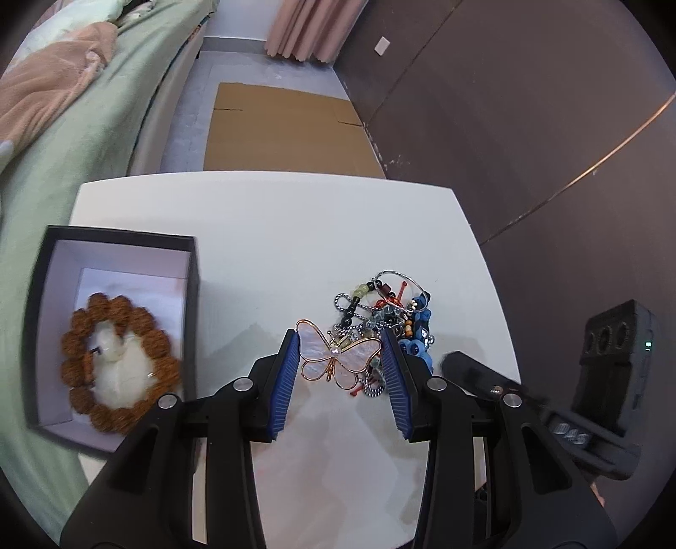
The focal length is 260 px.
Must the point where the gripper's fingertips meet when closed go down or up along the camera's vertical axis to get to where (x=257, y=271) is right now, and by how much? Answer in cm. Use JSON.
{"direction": "up", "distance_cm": 3.5}

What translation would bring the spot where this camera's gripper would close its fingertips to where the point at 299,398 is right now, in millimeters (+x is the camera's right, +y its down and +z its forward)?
(-26, 53, 31)

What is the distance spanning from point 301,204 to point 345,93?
1.356 meters

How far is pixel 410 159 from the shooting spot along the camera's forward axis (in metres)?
0.879

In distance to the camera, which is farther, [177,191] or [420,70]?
[420,70]

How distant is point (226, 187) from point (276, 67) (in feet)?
4.615

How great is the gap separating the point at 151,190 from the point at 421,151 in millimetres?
873

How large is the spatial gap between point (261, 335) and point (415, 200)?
0.748ft

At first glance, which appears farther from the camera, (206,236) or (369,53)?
(369,53)

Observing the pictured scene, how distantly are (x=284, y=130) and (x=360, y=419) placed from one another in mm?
1007

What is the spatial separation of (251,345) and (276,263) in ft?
0.213

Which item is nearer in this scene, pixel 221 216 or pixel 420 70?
pixel 221 216

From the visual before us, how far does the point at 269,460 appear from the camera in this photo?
0.443 feet

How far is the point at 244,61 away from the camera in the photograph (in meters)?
1.020

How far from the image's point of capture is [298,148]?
34.74 inches

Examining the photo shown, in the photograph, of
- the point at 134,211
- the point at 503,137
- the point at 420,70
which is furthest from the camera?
the point at 420,70

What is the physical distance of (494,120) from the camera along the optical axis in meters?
0.547

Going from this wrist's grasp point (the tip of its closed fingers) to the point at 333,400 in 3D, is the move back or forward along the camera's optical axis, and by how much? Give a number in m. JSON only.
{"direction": "forward", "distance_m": 0.040}

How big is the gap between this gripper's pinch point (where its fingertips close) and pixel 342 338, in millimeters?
63

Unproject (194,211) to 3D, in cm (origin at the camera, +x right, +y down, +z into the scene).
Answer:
(-11.4, -4.7, 18.1)

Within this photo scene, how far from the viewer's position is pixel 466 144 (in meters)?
0.655

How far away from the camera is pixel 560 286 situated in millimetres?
451

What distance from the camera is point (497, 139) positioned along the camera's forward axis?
558 millimetres

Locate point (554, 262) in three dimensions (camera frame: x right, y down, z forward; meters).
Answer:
(0.518, -0.022, 0.464)

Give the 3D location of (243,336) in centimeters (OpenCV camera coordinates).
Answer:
(-6.4, 4.5, 16.4)

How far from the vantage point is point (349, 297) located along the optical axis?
20.8cm

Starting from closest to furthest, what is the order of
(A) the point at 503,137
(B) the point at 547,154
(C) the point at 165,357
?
1. (C) the point at 165,357
2. (B) the point at 547,154
3. (A) the point at 503,137
